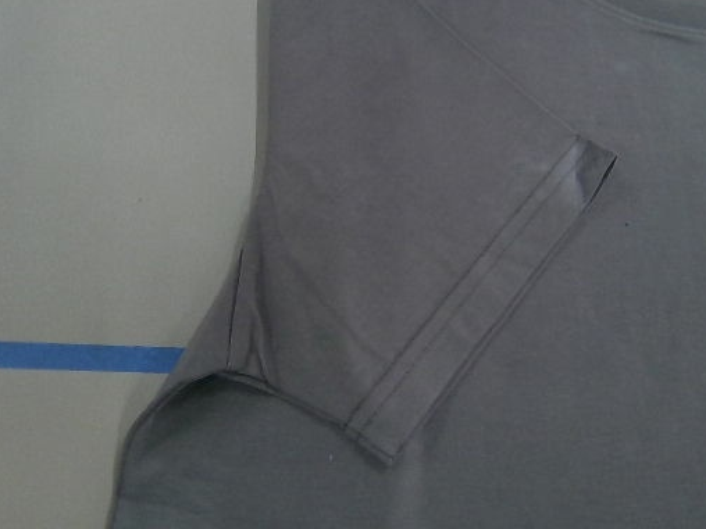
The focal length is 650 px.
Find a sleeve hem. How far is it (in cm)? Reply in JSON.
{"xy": [485, 296], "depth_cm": 28.0}
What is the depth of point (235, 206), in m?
0.281
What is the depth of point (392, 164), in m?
0.294
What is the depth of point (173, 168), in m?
0.283
